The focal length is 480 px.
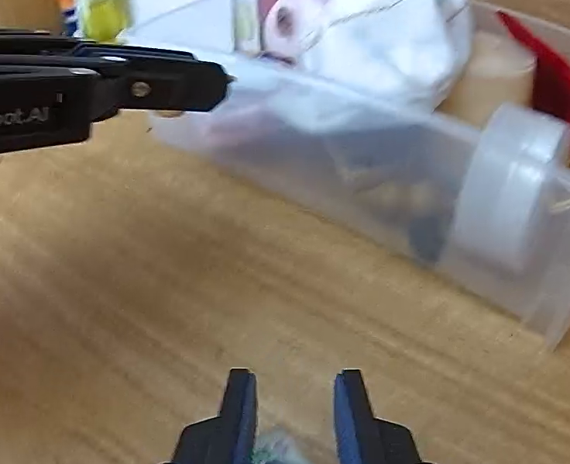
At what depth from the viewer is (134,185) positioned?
10.27 inches

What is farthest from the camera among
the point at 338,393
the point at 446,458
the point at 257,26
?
the point at 257,26

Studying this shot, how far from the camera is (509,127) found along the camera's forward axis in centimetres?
16.3

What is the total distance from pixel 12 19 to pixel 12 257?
1.111 feet

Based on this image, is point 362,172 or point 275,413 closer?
point 275,413

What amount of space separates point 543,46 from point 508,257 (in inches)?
4.20

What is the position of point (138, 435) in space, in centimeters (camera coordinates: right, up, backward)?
(-5.3, -7.2, -15.5)

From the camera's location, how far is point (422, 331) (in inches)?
7.09

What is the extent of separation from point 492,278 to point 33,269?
0.700 feet

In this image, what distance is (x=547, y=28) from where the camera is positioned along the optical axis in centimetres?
23.1

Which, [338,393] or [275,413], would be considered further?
[275,413]

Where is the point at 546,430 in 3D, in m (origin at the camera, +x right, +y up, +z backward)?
(0.095, -0.070, -0.144)

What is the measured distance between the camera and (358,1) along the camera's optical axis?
0.196 metres

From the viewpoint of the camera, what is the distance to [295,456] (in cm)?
14.3

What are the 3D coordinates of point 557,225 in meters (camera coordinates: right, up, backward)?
(0.089, 0.004, -0.139)

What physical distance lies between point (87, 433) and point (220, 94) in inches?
5.27

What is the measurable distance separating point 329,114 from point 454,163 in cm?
5.3

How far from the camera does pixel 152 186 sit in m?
0.259

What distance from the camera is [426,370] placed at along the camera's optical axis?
0.167 meters

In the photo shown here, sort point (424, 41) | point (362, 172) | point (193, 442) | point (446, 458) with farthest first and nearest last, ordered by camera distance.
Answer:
1. point (362, 172)
2. point (424, 41)
3. point (446, 458)
4. point (193, 442)

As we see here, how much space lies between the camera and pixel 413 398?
160mm

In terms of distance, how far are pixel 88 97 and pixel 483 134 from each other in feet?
0.385

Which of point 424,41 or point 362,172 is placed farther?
point 362,172
